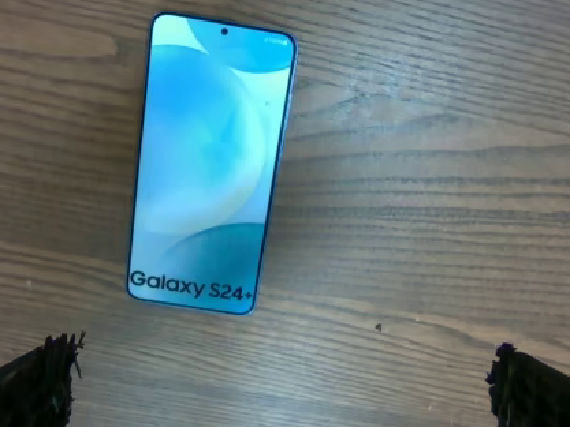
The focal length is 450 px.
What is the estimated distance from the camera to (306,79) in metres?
0.237

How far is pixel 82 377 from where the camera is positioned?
0.275 m

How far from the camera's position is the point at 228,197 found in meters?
0.242

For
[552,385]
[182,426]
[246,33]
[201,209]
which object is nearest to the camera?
[552,385]

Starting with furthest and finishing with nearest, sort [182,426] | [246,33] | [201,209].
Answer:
[182,426]
[201,209]
[246,33]

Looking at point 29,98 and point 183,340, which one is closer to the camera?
point 29,98

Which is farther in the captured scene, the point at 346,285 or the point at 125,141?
the point at 346,285

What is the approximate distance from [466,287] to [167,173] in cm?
18.7

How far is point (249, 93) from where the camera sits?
0.229m

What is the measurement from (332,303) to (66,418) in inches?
7.41

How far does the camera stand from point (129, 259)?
0.824ft

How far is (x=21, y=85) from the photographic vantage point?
23.4cm

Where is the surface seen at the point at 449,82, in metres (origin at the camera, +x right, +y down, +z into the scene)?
(0.089, -0.071, 0.239)

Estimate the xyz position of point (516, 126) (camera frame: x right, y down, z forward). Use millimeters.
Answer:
(129, -49, 246)

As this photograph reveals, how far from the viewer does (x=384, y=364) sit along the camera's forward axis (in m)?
0.279

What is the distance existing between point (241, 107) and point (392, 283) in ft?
0.443

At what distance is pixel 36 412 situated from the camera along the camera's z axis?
8.4cm

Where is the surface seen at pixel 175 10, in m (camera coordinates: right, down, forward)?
(-0.056, -0.105, 0.228)

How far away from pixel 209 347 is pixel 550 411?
22.2 centimetres

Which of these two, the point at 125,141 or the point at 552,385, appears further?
the point at 125,141

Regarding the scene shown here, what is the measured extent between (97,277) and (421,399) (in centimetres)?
21.6

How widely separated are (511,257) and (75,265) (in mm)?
257

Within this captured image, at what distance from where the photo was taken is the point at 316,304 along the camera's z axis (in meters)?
0.268
